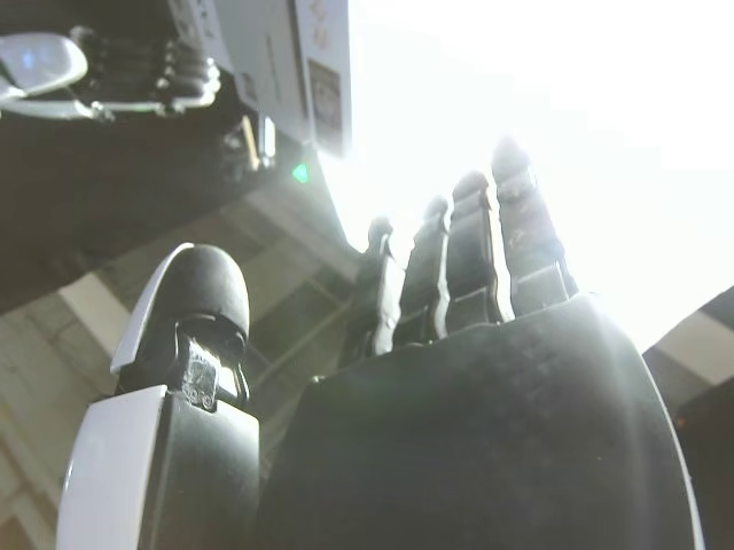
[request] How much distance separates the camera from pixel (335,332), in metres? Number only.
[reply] 2.56
